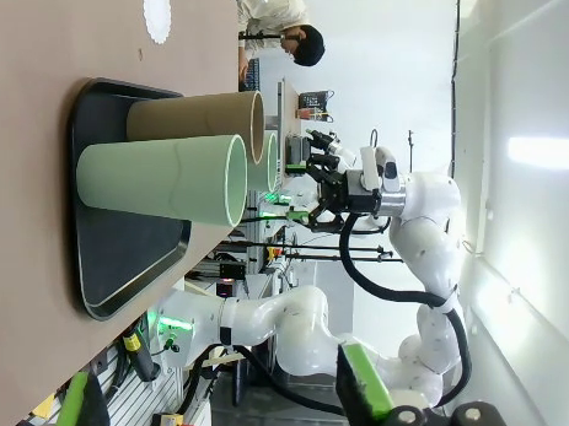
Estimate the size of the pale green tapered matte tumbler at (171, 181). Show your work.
Actual size ≈ 16.4 cm
Opposite edges: (76, 181), (246, 181)
Apparent size = 246 - 76 = 170 px
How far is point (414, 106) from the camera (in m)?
3.142
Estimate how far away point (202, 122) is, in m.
0.470
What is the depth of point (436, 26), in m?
3.009
